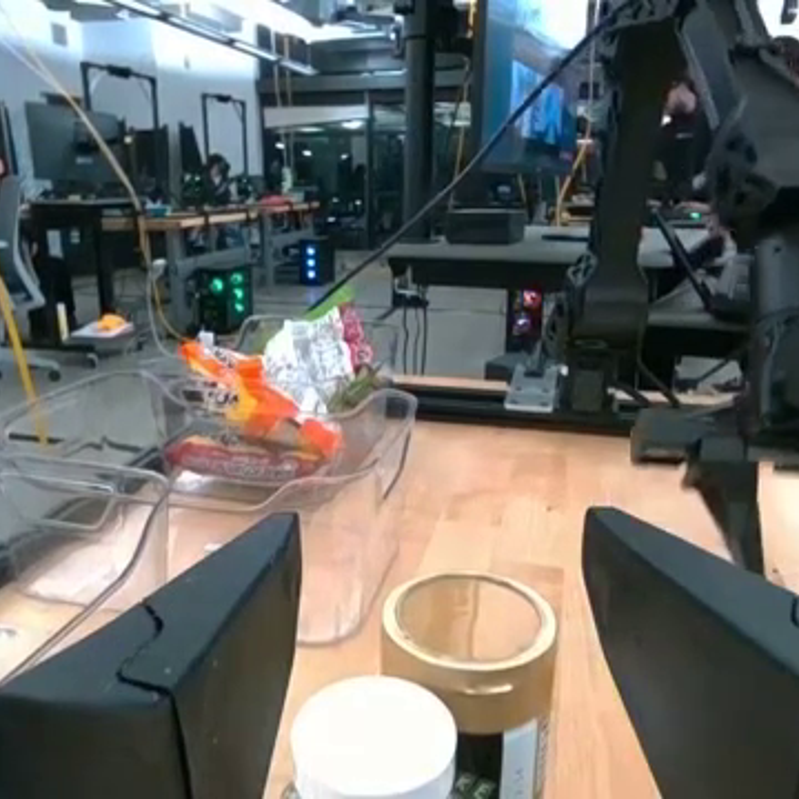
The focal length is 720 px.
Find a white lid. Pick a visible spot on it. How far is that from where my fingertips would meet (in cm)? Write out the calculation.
Where the fingertips would meet: at (436, 532), depth ≈ 11.0 cm
White lid: at (371, 731), depth ≈ 19.1 cm
Ahead = object depth - fingertip depth = 19.1 - 11.0 = 8.1 cm
Right of the fingertips ≈ -1.0 cm
Down from the fingertips ≈ 6.7 cm
Distance = sqrt(ahead^2 + right^2 + down^2) = sqrt(8.1^2 + (-1.0)^2 + 6.7^2) = 10.6 cm
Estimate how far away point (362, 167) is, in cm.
492.2
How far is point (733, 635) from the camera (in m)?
0.068
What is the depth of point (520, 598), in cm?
24.6
